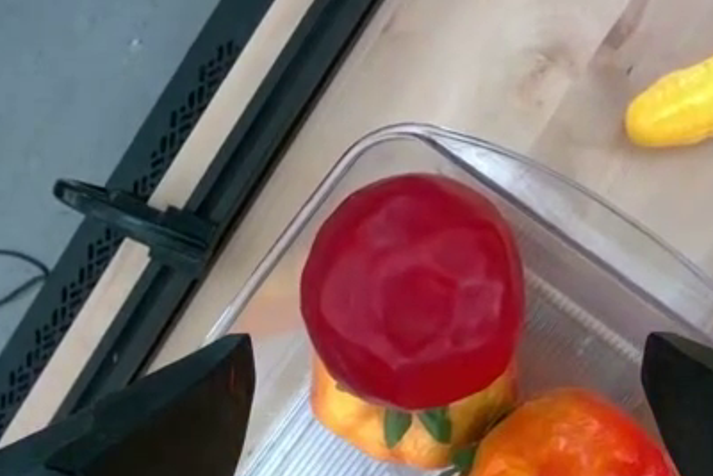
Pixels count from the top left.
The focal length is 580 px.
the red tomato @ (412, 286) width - 6.0 cm
